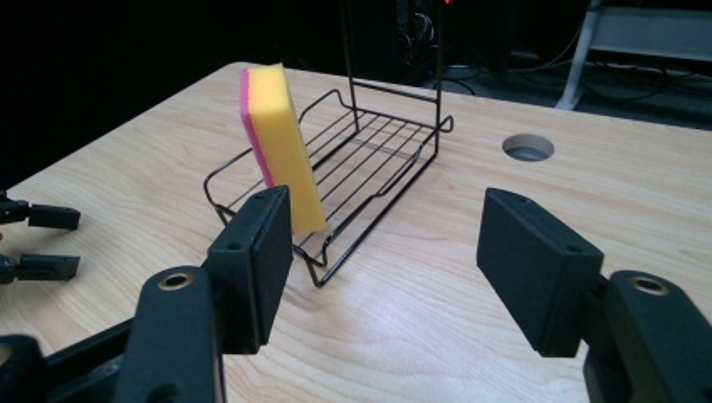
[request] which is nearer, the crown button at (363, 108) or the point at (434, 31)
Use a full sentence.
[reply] I can't tell, because I don't see any crown button.
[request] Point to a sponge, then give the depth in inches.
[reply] (279, 151), 9.0 in
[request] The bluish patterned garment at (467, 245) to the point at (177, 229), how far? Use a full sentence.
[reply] I can't see the bluish patterned garment here.
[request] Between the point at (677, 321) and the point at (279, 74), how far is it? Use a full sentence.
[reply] A straight line from the point at (279, 74) to the point at (677, 321) would be 9.3 in long.
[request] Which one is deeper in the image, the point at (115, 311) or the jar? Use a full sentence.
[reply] I can't tell, because I don't see any jar.
